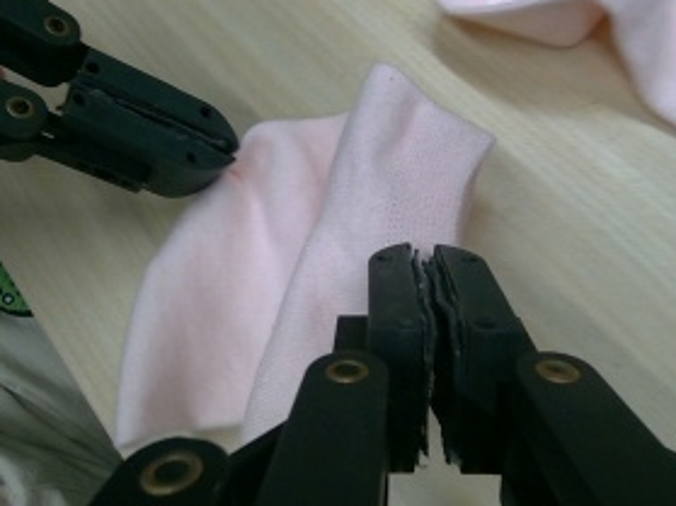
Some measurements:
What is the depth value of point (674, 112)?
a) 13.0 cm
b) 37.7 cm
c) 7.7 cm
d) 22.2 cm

a

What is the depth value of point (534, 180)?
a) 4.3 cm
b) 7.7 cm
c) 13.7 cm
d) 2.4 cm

c

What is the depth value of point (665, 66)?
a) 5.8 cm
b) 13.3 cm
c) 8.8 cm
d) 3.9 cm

b

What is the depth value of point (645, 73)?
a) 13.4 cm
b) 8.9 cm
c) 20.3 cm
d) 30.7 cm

a

